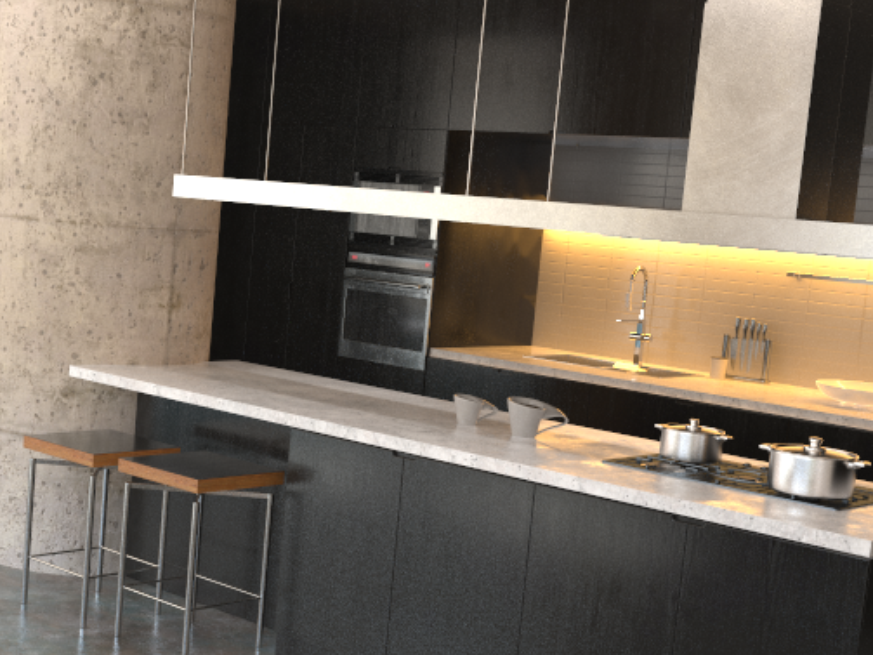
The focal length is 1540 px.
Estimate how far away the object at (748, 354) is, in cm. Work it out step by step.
Opposite edges: (745, 318), (745, 379)
Real size ≈ 33.0 cm
Apparent size = 379 - 318 = 61 px
Distance = focal length * real size / apparent size = 1540 * 33.0 / 61 = 833.1 cm
